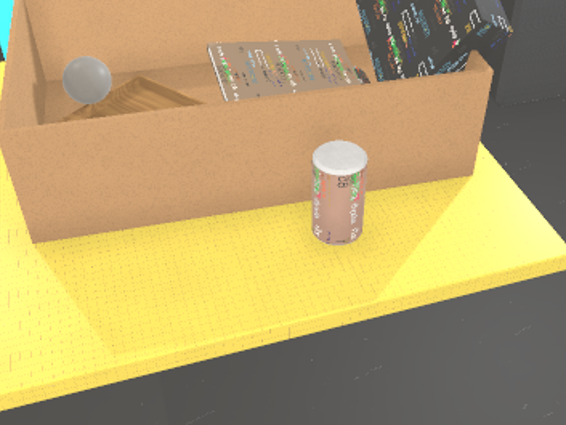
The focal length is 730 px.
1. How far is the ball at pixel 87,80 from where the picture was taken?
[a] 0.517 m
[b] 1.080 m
[b]
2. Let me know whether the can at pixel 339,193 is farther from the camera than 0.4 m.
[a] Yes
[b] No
[a]
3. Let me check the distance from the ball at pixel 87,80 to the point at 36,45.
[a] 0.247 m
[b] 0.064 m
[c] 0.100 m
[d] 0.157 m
[d]
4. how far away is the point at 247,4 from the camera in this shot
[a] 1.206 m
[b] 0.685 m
[a]
